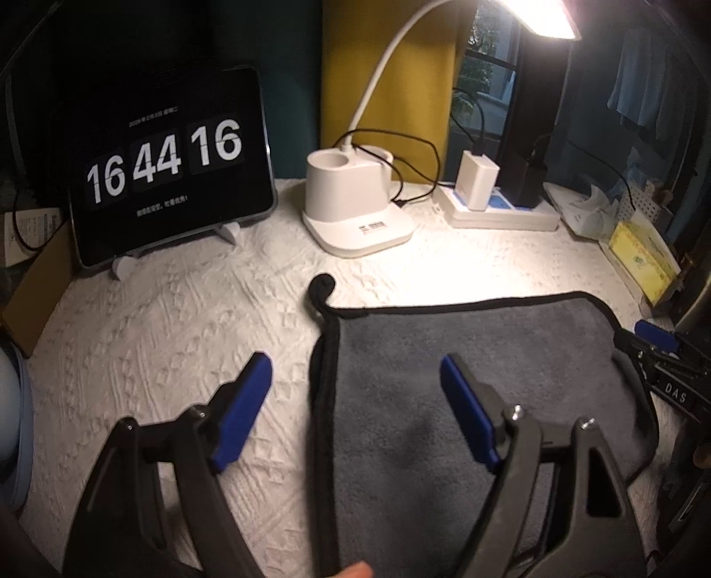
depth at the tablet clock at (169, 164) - 21.3 cm
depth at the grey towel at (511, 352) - 17.2 cm
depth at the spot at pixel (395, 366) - 16.4 cm
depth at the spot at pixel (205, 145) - 22.3 cm
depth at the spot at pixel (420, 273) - 23.9 cm
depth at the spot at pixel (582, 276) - 25.4 cm
